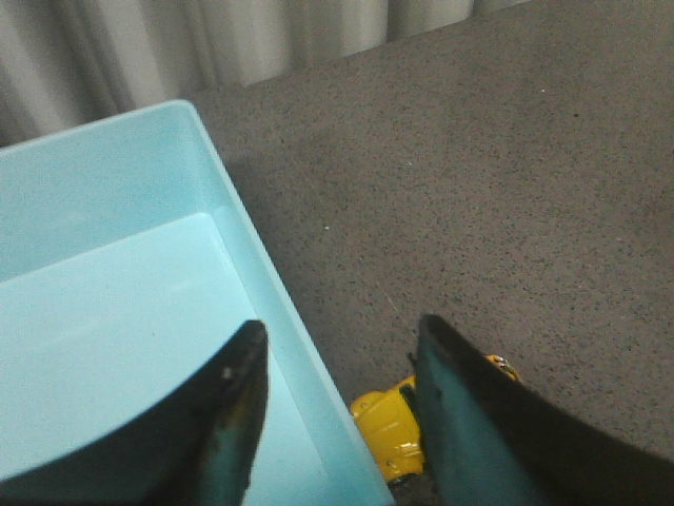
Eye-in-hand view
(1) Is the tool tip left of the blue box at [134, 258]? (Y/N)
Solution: N
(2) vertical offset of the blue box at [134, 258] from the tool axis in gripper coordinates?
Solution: 0.084 meters down
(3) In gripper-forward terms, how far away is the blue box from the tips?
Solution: 0.265 meters
